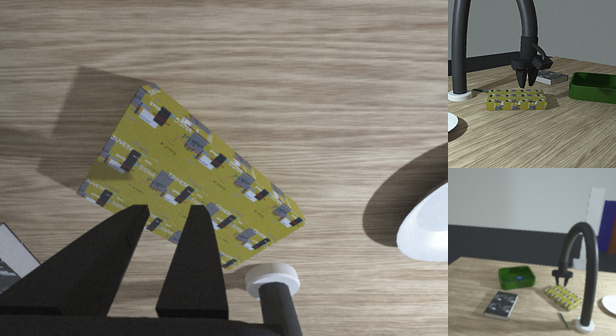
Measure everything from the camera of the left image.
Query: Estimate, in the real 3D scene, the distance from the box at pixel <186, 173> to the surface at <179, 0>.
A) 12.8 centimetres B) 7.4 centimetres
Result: A
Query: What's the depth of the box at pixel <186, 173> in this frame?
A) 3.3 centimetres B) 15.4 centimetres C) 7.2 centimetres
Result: B
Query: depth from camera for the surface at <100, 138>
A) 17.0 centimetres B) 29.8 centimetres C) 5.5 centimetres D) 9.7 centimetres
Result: A
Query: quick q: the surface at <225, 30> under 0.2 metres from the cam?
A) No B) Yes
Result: B
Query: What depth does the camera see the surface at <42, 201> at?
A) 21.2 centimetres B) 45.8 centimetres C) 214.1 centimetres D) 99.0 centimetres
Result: A
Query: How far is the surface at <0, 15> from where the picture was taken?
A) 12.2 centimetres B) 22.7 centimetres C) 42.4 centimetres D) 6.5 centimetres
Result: A
